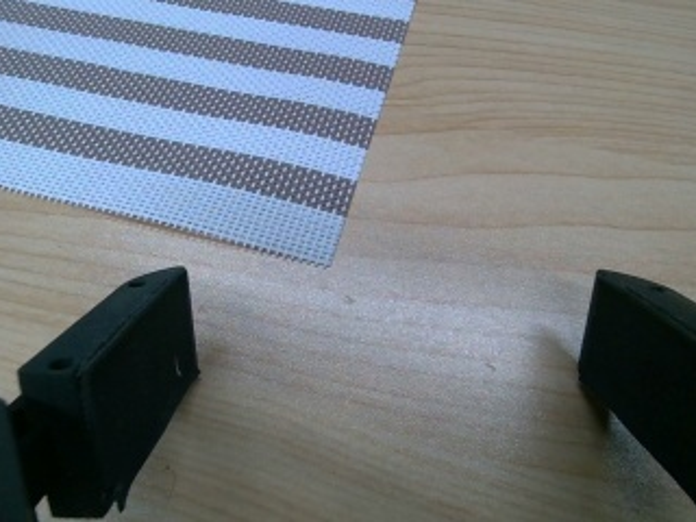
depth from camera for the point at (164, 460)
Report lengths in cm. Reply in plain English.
The depth is 9 centimeters.
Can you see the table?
yes
